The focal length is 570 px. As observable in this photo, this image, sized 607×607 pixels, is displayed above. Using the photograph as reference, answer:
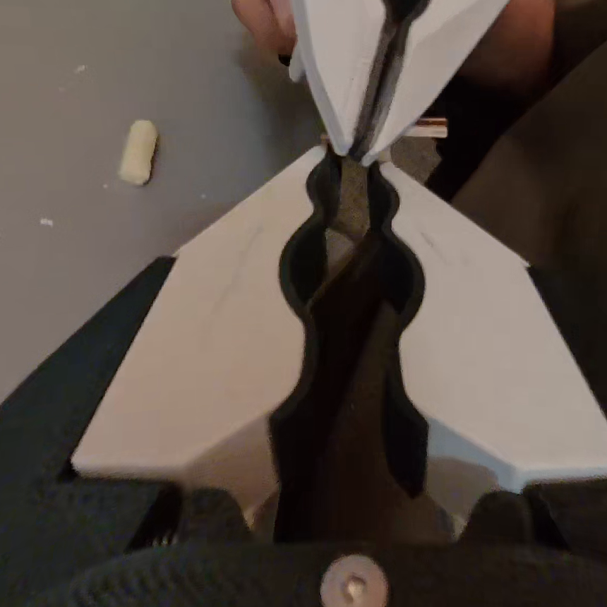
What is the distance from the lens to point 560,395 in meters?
0.072

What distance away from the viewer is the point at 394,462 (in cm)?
8.6

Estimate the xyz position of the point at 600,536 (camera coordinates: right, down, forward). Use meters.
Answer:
(0.031, 0.023, 0.060)

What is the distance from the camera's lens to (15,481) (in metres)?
0.071

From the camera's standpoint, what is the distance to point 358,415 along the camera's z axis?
0.220m

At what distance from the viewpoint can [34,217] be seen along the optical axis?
0.593ft

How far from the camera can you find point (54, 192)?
0.616ft

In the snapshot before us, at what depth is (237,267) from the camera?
9.5cm

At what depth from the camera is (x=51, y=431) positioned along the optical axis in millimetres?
75

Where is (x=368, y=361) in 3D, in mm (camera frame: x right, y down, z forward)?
(28, 21, 233)

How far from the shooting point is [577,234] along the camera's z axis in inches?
9.26
